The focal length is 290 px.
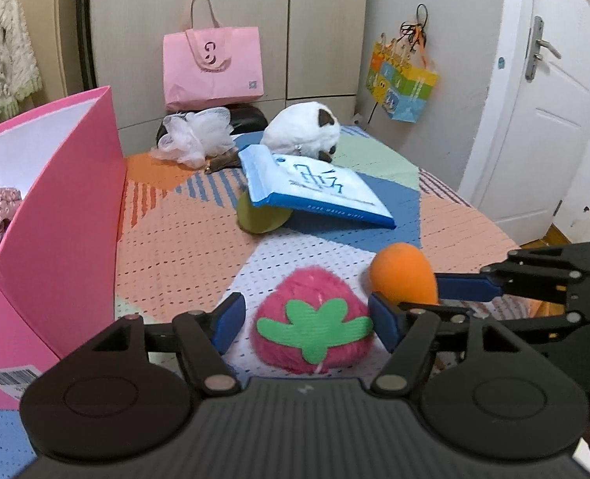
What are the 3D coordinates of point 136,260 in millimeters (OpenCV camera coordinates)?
(-125, 18, 206)

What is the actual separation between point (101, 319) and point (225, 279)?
9.2cm

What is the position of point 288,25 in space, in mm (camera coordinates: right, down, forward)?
(-29, -783, 859)

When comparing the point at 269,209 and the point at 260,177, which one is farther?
the point at 269,209

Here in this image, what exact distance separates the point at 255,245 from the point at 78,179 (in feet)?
0.460

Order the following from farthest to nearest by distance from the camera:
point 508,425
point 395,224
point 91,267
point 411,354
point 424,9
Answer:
point 424,9
point 395,224
point 91,267
point 411,354
point 508,425

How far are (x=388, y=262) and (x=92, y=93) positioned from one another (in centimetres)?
33.5

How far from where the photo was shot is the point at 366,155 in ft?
1.164

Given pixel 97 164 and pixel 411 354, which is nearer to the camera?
pixel 411 354

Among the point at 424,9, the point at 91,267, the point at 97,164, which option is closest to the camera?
the point at 91,267

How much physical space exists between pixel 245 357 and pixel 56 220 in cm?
12.5

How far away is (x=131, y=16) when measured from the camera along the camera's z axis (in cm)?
61.2

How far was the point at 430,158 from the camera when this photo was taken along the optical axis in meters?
0.892

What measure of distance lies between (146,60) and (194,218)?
85.8 centimetres

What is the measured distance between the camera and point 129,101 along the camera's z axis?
803 millimetres

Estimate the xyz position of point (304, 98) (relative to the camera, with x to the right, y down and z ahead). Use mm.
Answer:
(35, -574, 1091)

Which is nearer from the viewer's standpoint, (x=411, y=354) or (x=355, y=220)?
(x=411, y=354)

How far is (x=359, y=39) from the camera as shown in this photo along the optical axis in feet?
3.266

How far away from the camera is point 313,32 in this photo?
911mm

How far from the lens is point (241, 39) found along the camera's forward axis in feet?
2.493

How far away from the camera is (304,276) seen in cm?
14.9

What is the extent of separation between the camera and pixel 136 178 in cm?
29.8

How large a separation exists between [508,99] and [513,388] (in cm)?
92.0
